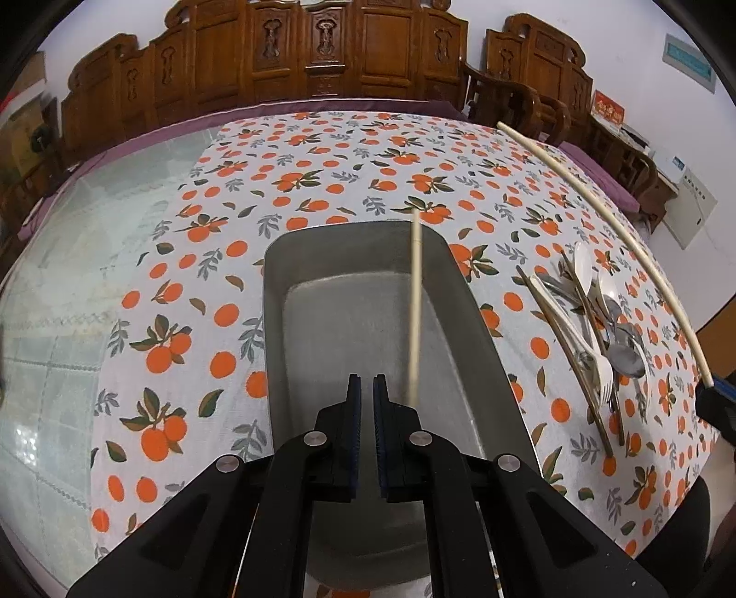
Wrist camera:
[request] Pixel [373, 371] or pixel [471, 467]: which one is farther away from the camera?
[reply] pixel [373, 371]
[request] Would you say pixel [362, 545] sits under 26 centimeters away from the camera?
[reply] yes
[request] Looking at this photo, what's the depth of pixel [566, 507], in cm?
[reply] 4.3 centimeters
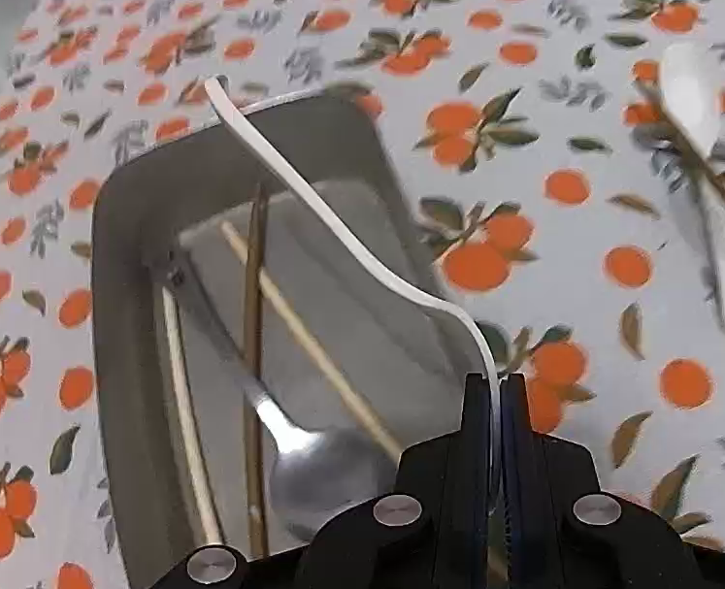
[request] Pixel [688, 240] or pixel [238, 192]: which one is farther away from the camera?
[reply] pixel [238, 192]
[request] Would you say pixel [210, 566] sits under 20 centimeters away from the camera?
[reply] yes
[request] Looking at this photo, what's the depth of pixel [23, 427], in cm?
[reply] 24.5 centimeters
